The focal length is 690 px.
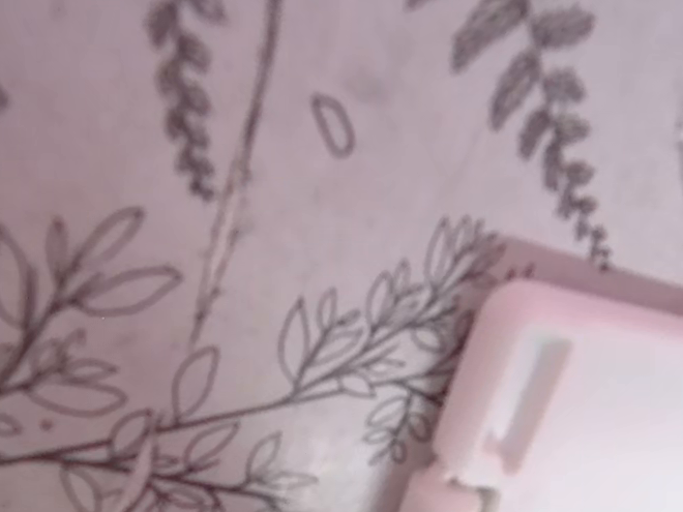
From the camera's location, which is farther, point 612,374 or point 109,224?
point 612,374

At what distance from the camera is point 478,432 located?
70mm

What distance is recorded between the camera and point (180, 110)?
0.175 ft

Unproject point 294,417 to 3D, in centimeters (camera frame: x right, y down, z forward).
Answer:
(-0.5, 1.5, 6.5)

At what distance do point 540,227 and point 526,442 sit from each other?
22 mm

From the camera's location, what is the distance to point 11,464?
57 millimetres

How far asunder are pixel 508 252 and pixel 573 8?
2.0 centimetres

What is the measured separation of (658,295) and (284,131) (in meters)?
0.046

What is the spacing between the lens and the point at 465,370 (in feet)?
0.227

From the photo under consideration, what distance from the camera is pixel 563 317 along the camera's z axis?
0.069 meters

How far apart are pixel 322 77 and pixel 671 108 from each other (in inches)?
1.37

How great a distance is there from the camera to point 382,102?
59 mm

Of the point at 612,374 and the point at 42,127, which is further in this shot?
the point at 612,374

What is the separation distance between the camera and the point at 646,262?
0.074 m

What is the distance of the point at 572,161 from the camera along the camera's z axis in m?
0.067

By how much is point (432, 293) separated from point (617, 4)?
0.027m

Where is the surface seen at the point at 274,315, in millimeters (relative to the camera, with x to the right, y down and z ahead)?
(-6, 5, 61)

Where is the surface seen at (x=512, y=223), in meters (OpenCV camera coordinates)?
(0.016, -0.002, 0.067)

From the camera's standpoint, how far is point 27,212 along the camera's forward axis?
0.052m
